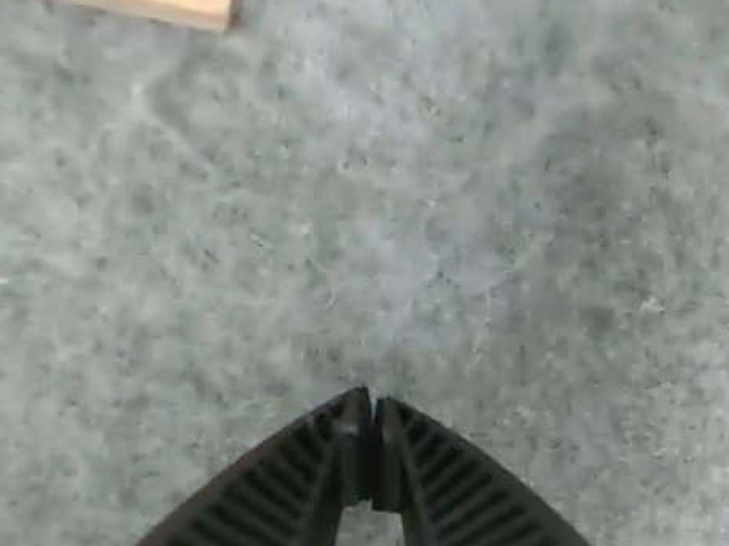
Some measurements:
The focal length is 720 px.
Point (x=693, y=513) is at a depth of 14.6cm.
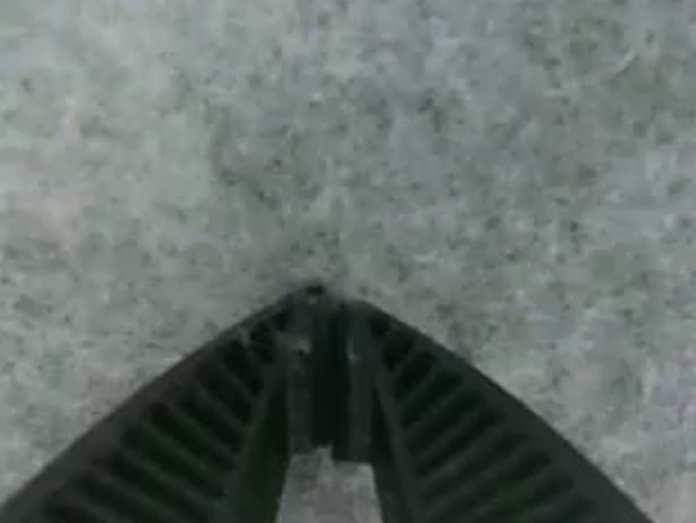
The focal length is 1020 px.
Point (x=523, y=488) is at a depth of 9.5cm.
